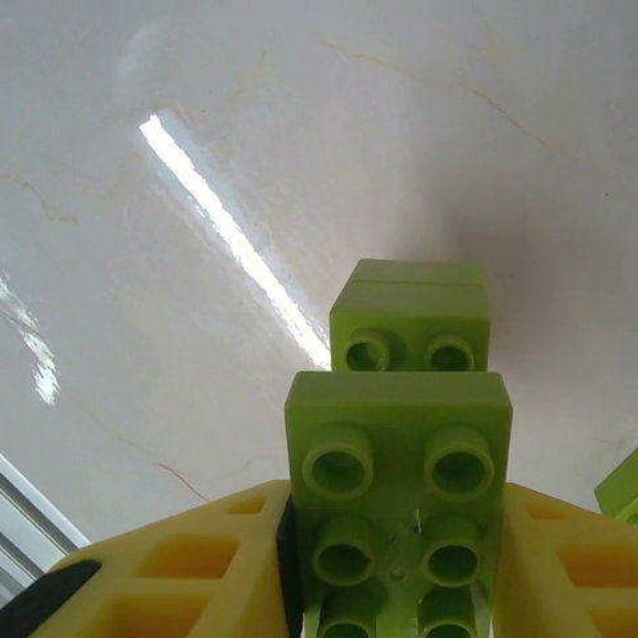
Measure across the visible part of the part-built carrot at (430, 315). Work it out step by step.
True size ≈ 3.1 cm
Edges: (330, 315), (489, 315)
Size in pixels = 489 − 330 = 159 px
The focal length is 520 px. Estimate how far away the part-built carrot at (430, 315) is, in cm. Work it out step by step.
Distance = focal length × true size / size in pixels = 520 × 3.1 / 159 = 10.1 cm
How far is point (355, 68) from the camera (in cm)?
15.4
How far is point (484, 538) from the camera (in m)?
0.081
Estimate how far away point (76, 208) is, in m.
0.181
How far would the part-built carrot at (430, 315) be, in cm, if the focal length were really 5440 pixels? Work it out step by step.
Distance = focal length × true size / size in pixels = 5440 × 3.1 / 159 = 106.1 cm
